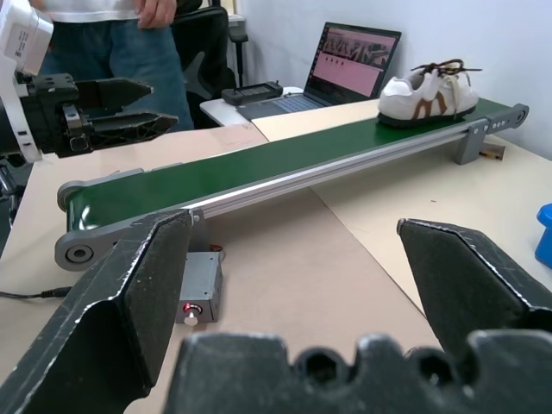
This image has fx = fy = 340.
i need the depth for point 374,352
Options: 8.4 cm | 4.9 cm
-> 4.9 cm
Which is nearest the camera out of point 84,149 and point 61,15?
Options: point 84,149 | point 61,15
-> point 84,149
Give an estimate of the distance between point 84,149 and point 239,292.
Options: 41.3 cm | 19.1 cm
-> 19.1 cm
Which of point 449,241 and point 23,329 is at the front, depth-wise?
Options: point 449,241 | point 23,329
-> point 449,241
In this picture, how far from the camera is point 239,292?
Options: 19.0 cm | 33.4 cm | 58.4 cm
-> 33.4 cm
